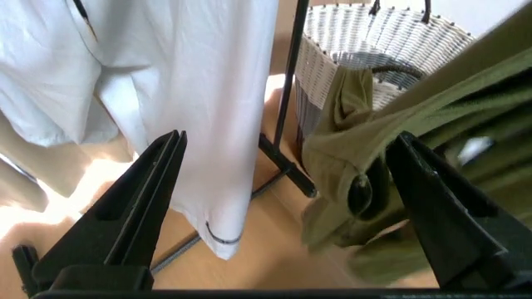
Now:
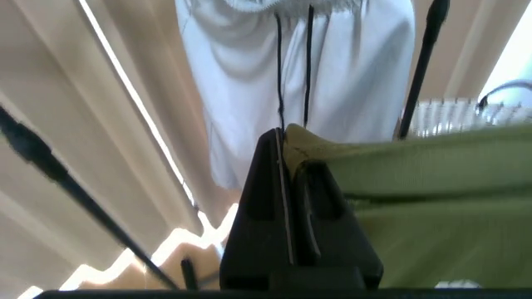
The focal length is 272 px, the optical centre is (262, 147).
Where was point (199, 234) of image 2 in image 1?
[40, 208]
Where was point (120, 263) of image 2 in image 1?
out of view
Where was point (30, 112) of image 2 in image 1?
out of view
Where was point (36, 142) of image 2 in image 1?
out of view
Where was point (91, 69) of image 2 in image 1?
out of view
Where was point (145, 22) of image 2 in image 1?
out of view
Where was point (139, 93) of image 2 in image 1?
out of view
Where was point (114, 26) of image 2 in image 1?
out of view
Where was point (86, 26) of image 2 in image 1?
out of view
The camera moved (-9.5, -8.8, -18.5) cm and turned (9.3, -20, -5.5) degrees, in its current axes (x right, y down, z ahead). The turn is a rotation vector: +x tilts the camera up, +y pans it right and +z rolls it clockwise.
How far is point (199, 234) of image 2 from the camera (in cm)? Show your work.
Match in image 1: (40, 208)
Lens distortion: small
Without the rotation = (40, 208) rotated by (-9.3, 20, 5.5) degrees = (156, 226)
Parallax in x = 156 - 199 = -43 px
Pixels from centre = 156 - 262 = -106 px
Depth = (focal length * move right - pixels from centre * move ahead) / parallax = (272 * (-9.5) - (-106) * (-18.5)) / (-43) = (-2584 - 1961) / (-43) = -4545 / (-43) = 105.7 cm
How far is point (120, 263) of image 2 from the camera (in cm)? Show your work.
Match in image 1: out of view, so can't triangulate
Depth ~ 102.9 cm
